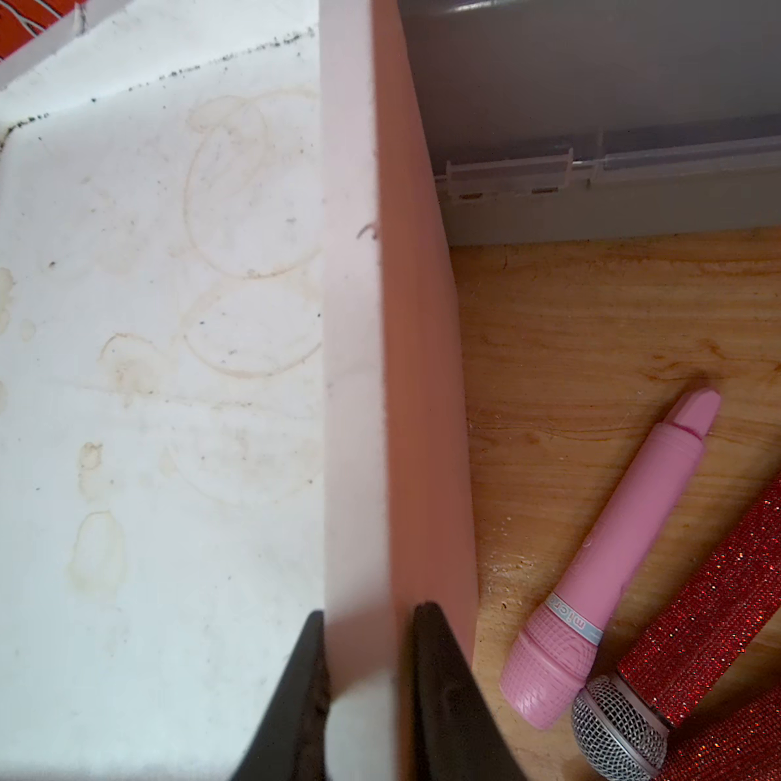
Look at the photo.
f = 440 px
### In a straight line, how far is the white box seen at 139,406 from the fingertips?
Roughly 98 millimeters

